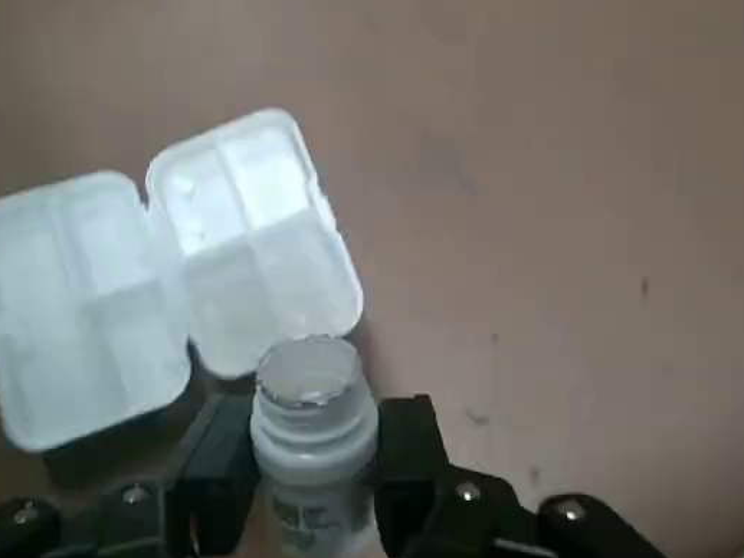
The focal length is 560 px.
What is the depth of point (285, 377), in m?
0.124
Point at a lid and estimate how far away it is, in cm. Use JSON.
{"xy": [269, 276], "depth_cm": 24.2}
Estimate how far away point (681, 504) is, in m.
0.244
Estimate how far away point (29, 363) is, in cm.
23.0
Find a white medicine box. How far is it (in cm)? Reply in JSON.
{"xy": [94, 285], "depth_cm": 24.4}
